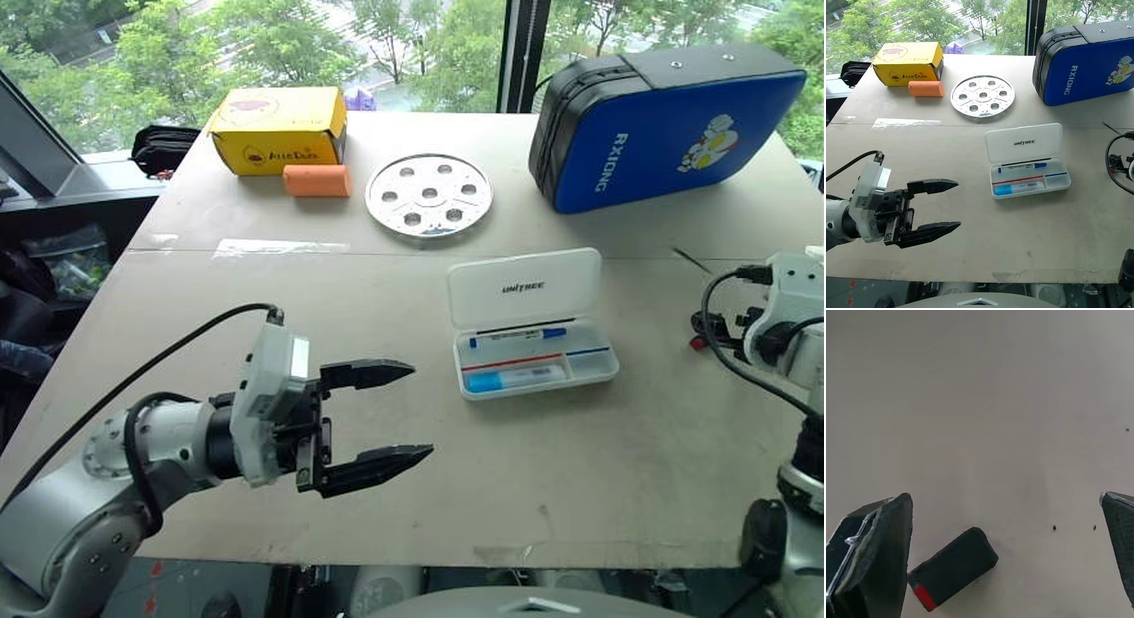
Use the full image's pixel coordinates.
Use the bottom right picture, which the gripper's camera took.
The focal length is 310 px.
Query: Determine whether the small black-and-red cap at 953,566 is narrower than 3 centimeters. Write 1 for yes and 0 for no.
Result: 1
Query: Measure the small black-and-red cap at 953,566 for me, longest side. Report lengths in cm.
Result: 3.3
Query: Give the depth of the small black-and-red cap at 953,566 relative to the camera. Report lengths in cm.
Result: 11.3
